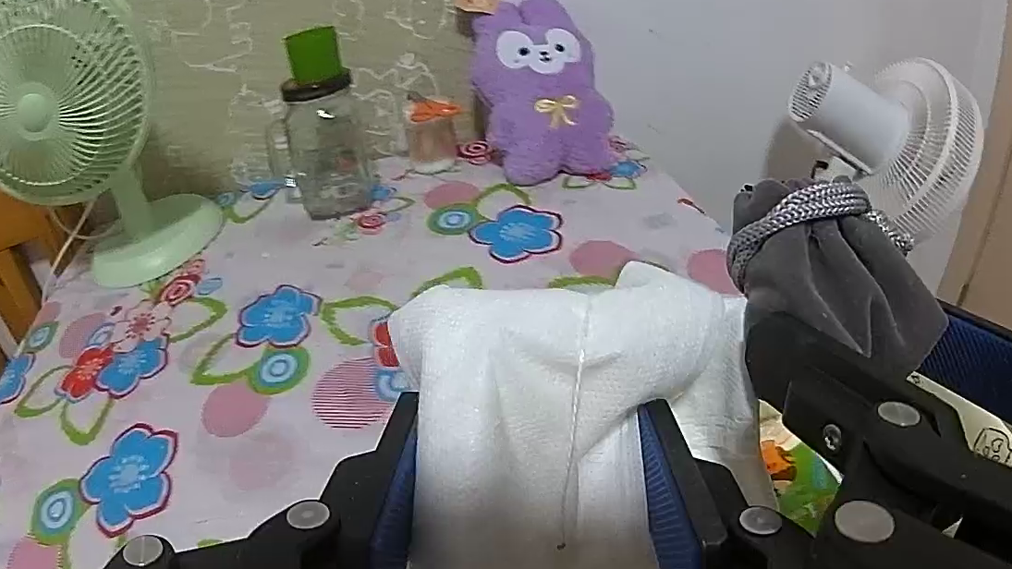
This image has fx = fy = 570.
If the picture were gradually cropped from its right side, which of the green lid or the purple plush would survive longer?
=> The green lid.
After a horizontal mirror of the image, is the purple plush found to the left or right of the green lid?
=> Left.
